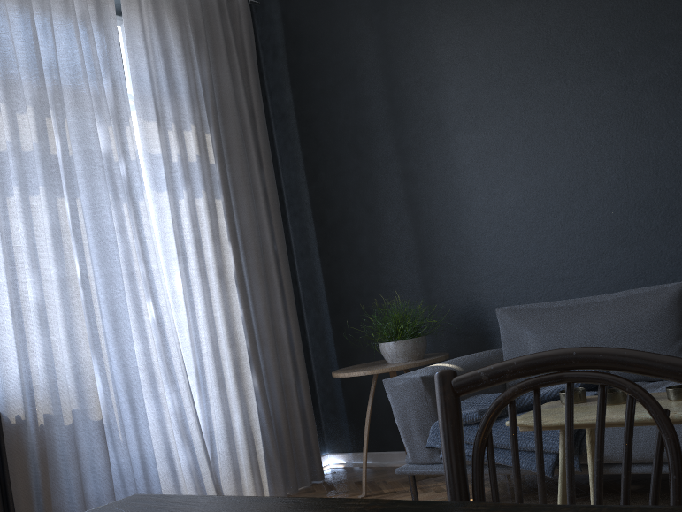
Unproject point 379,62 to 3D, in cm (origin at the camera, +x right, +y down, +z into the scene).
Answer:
(21, -107, 434)

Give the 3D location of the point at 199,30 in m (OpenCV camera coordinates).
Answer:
(-0.76, -1.21, 4.19)

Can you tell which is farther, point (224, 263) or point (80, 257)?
point (224, 263)

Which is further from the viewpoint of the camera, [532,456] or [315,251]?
[315,251]

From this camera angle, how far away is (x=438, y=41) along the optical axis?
13.5ft

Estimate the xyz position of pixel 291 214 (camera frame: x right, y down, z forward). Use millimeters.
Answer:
(-302, -253, 4777)

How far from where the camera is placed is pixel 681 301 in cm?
315

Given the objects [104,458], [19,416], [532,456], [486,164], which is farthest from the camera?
[486,164]

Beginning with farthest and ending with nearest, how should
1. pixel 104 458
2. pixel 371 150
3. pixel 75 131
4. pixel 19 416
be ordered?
pixel 371 150
pixel 75 131
pixel 104 458
pixel 19 416

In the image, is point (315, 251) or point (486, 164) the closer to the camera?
point (486, 164)

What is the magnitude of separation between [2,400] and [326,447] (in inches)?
85.4

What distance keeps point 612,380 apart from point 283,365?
351 centimetres

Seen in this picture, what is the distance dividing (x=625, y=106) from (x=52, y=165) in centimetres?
253

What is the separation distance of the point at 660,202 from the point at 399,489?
181cm

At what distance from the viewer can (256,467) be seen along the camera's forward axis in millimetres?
3941

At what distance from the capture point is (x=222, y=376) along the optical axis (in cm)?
387

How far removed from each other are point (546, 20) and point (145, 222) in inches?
83.4

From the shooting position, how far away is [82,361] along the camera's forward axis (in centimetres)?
325

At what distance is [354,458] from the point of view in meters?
4.56

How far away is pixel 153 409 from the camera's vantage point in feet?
11.5

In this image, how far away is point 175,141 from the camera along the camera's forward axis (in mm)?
3949

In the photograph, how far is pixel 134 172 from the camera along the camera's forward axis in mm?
3636

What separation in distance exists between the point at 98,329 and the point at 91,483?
2.09ft
